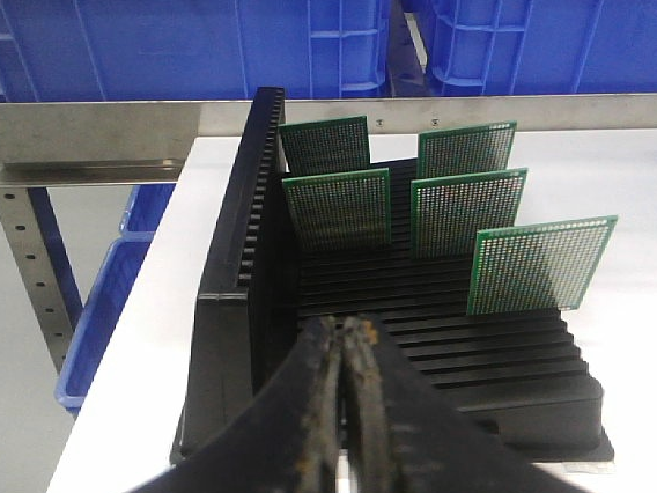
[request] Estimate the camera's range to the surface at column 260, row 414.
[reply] I'd estimate 0.082 m.
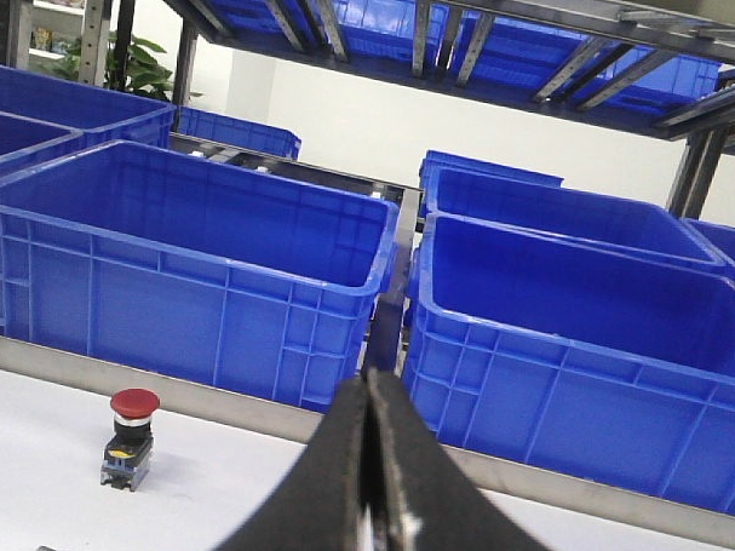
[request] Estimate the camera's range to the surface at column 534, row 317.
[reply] I'd estimate 0.890 m.
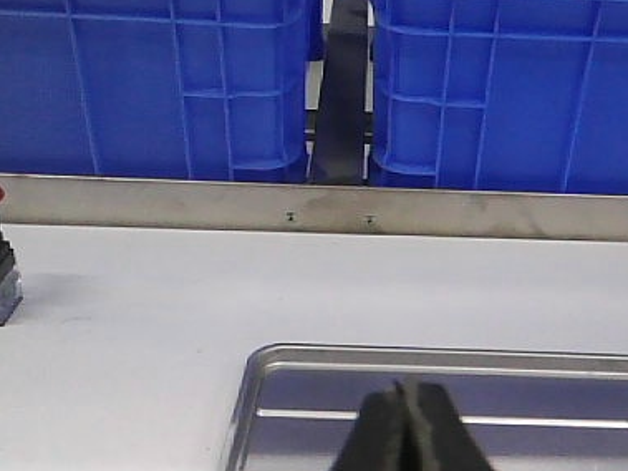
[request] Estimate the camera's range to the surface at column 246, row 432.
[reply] I'd estimate 0.393 m.
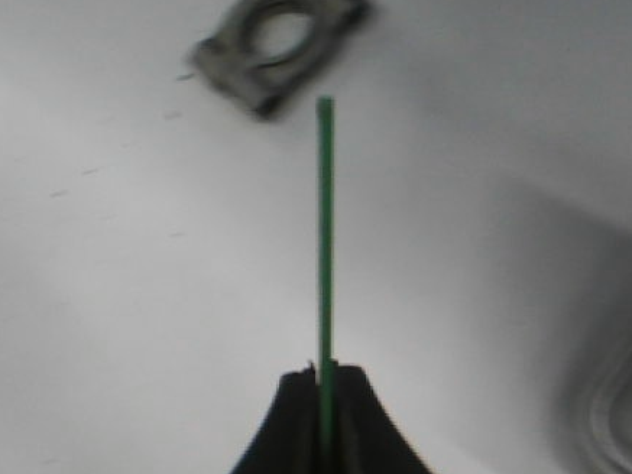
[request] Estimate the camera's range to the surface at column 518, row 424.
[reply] I'd estimate 0.204 m.
